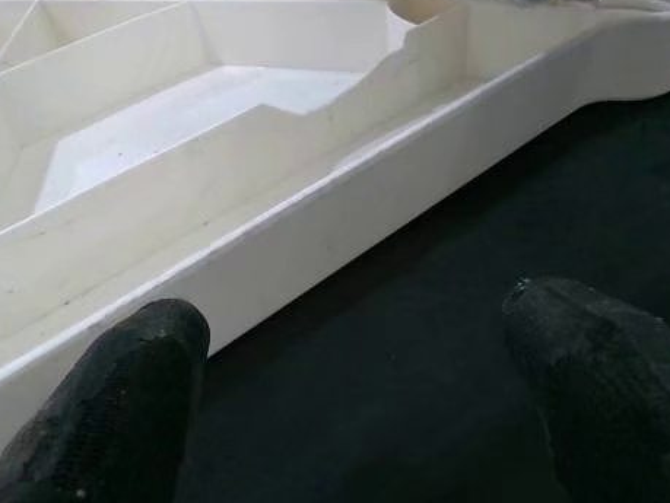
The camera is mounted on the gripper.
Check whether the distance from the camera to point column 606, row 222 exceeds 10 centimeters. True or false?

True.

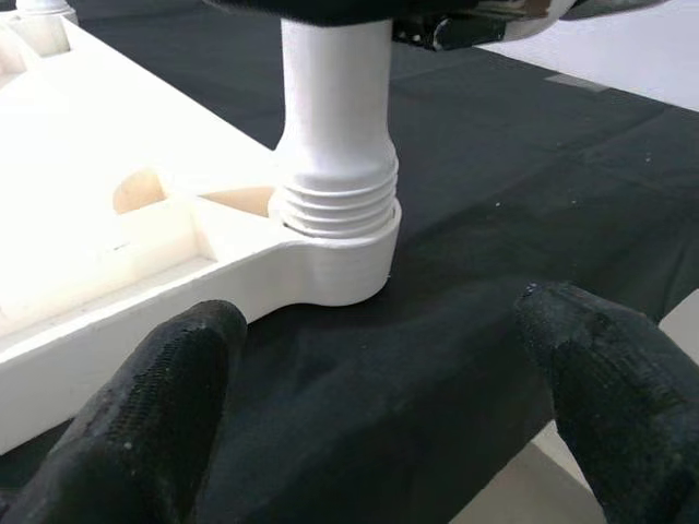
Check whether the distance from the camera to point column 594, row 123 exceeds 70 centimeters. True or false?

False.

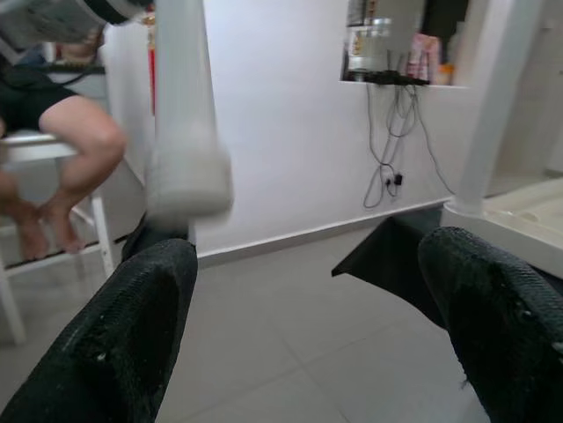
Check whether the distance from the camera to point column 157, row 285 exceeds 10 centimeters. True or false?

False.

